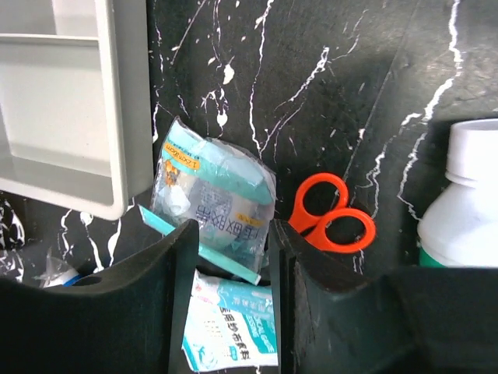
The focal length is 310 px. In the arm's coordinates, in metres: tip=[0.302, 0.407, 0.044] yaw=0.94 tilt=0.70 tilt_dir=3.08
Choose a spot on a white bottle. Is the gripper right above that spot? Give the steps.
White bottle: at (459, 226)
Where the gripper would land: (241, 217)
Error right in the picture ≈ 0.090 m
Error up in the picture ≈ 0.020 m, ignoring height (the point only appears below the landing spot because of the viewpoint)
Picture right, in the arm's axes = (cos(yaw), sin(yaw)) = (cos(0.94), sin(0.94)) = (0.590, 0.808)
Picture up, in the arm's axes = (-sin(yaw), cos(yaw)) = (-0.808, 0.590)
Move = error right × picture right + error up × picture up = 0.090 × (0.590, 0.808) + 0.020 × (-0.808, 0.590) = (0.037, 0.085) m
New position = tip + move = (0.302, 0.407) + (0.037, 0.085) = (0.339, 0.492) m
Length of the move = √(0.037² + 0.085²) = 0.093 m
Lined up (within 0.02 m)? 0.093 ≥ 0.02, so no
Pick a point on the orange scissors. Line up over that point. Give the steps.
Orange scissors: at (301, 220)
Where the gripper would land: (241, 217)
Error right in the picture ≈ 0.029 m
Error up in the picture ≈ 0.000 m
Picture right, in the arm's axes = (cos(yaw), sin(yaw)) = (cos(0.94), sin(0.94)) = (0.590, 0.808)
Picture up, in the arm's axes = (-sin(yaw), cos(yaw)) = (-0.808, 0.590)
Move = error right × picture right + error up × picture up = 0.029 × (0.590, 0.808) + 0.000 × (-0.808, 0.590) = (0.017, 0.023) m
New position = tip + move = (0.302, 0.407) + (0.017, 0.023) = (0.319, 0.430) m
Length of the move = √(0.017² + 0.023²) = 0.029 m
Lined up already (within 0.02 m)? 0.029 ≥ 0.02, so no
